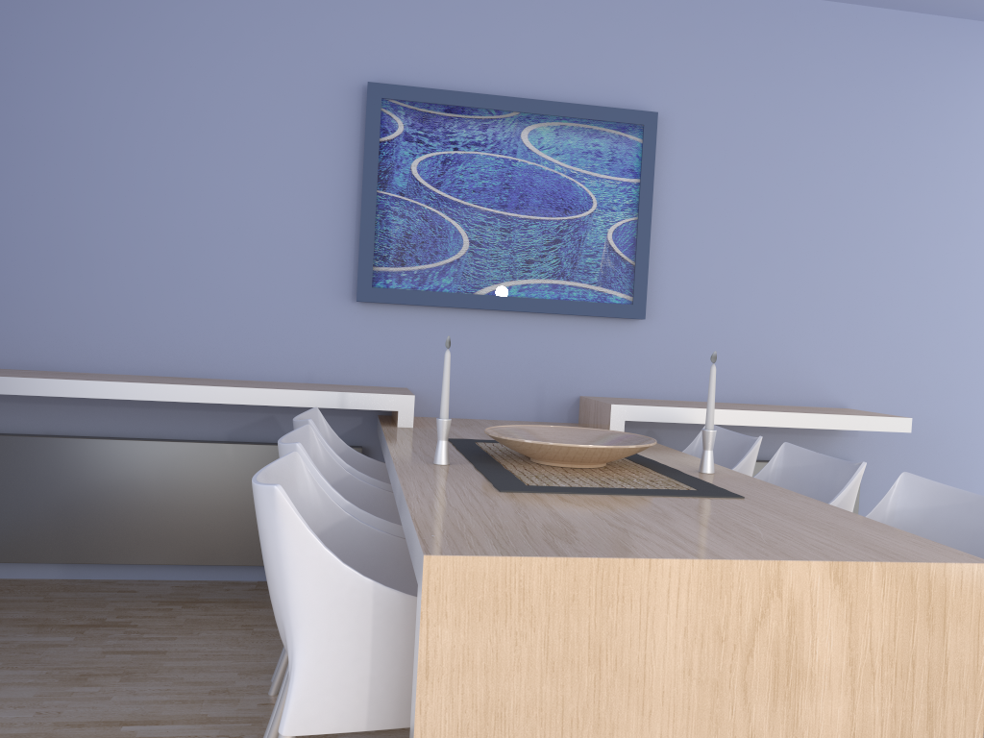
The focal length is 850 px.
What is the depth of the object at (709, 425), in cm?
242.6
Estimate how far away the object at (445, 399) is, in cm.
230.1
